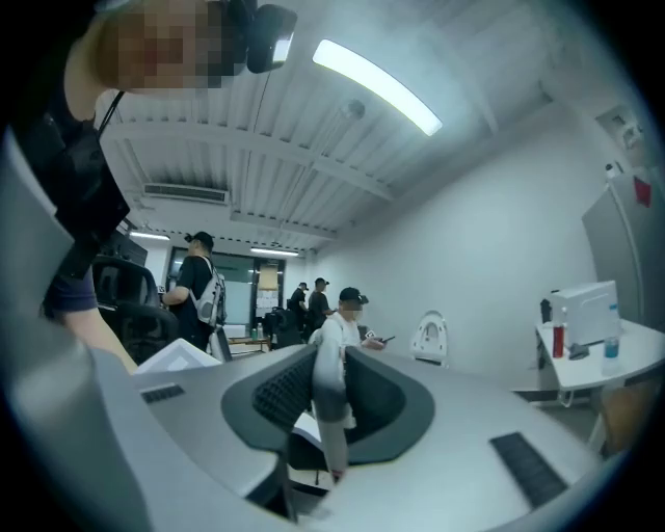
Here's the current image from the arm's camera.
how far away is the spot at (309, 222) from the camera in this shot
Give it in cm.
340.9 centimetres
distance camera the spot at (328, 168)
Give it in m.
1.765 metres
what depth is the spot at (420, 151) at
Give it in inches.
63.5 inches
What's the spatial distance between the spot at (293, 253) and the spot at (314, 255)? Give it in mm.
792 millimetres
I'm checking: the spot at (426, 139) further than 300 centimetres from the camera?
no
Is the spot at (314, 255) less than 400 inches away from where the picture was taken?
yes
